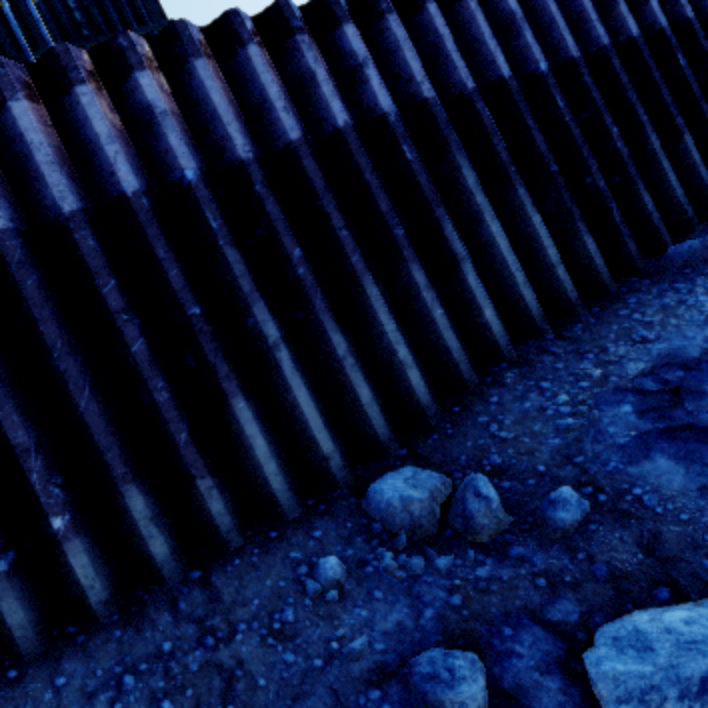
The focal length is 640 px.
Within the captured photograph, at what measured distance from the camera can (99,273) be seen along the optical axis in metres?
4.62

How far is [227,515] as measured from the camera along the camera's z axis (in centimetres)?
454

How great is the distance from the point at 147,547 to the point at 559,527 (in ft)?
9.00

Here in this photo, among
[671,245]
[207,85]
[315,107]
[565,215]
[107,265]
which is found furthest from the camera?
[671,245]

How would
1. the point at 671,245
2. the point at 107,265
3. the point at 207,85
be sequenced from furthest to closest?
the point at 671,245, the point at 207,85, the point at 107,265

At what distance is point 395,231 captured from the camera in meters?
5.79

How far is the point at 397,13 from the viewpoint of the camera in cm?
661

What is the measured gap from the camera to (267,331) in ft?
16.6

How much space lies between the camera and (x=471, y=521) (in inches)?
163

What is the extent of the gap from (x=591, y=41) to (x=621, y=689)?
22.7 feet

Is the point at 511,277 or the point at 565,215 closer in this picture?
the point at 511,277

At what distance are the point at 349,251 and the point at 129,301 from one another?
1.88 meters

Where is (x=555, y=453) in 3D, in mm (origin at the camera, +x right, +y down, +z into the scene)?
(1422, 735, 4685)

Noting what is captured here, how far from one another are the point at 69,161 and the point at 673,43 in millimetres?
6822

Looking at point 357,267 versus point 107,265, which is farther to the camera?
point 357,267

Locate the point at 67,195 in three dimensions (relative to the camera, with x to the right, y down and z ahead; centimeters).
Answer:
(-212, -115, 467)

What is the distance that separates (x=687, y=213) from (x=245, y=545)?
5949 mm

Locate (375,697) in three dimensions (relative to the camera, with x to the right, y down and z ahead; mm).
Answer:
(108, 1875, 3328)

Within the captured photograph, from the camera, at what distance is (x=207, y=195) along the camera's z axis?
5.13m

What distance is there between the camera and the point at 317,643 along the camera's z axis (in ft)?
12.1

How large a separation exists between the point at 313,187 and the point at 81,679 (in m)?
4.12

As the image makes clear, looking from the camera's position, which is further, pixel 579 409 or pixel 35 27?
pixel 35 27

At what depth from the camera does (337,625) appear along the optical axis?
3.79 m
